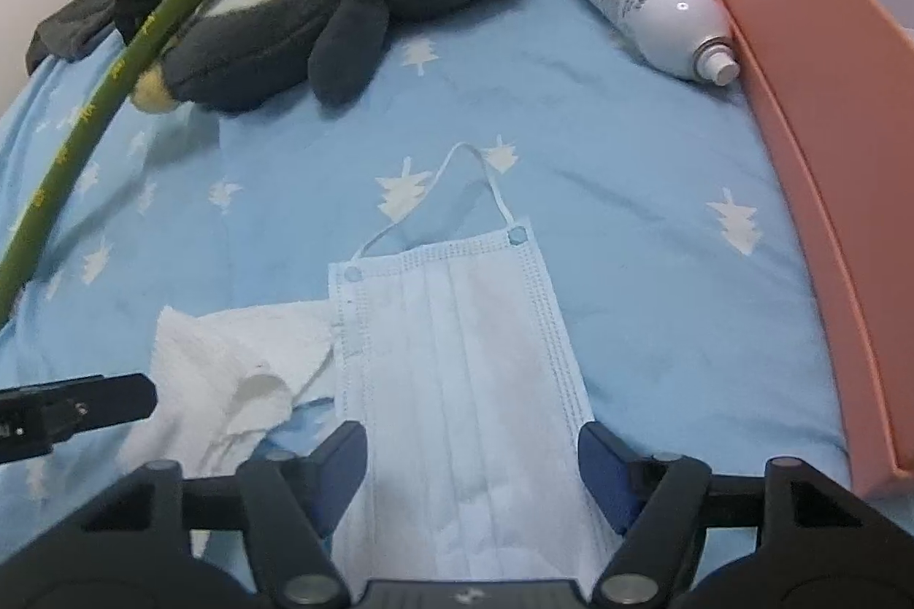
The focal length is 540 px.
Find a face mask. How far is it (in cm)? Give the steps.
Location: (464, 362)
Endpoints: (336, 371), (577, 368)
Apparent size = √((577 - 336)² + (371 - 368)²) = 241 px
Actual size ≈ 9.8 cm
Depth = focal length · actual size / apparent size = 540 · 9.8 / 241 = 22.0 cm
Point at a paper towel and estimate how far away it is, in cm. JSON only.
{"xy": [231, 370], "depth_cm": 18.4}
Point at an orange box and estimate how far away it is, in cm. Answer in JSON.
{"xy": [866, 216], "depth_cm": 14.8}
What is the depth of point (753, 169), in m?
0.241
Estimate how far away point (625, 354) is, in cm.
20.4
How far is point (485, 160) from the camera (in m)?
0.282
